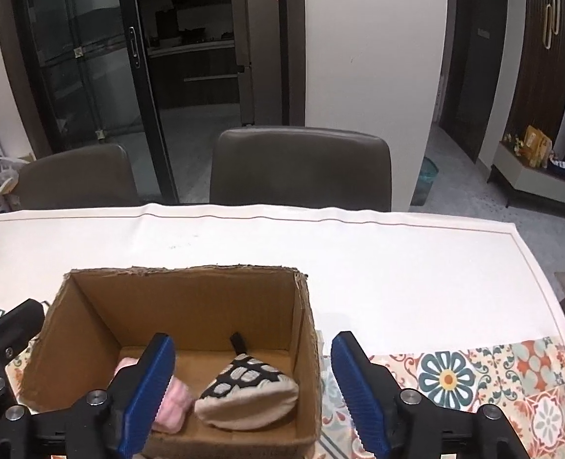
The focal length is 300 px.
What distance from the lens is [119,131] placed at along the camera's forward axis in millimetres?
1451

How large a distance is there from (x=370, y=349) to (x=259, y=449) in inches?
9.37

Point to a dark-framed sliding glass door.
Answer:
(76, 43)

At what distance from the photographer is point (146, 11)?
2.542 m

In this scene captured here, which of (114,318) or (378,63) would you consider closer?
(114,318)

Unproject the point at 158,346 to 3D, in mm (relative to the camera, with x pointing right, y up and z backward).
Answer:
(-46, -44, -100)

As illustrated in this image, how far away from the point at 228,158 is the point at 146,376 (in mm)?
554

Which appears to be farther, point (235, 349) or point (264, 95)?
point (264, 95)

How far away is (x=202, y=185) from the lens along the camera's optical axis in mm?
1964

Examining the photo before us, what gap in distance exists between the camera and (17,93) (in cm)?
106.6

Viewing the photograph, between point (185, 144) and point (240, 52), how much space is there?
1358mm

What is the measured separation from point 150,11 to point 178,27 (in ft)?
1.365

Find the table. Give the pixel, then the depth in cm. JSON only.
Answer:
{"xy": [394, 254], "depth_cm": 48.7}

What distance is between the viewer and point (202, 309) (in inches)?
11.23

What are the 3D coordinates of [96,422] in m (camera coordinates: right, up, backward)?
(-0.050, -0.053, -0.059)

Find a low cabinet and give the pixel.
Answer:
[551,185]

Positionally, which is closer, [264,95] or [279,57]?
[279,57]

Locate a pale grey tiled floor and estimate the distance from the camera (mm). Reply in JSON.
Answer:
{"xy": [467, 185], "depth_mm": 2120}

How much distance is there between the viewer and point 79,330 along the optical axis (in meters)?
0.247

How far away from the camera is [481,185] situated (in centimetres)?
214.2

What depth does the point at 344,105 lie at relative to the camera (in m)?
1.224
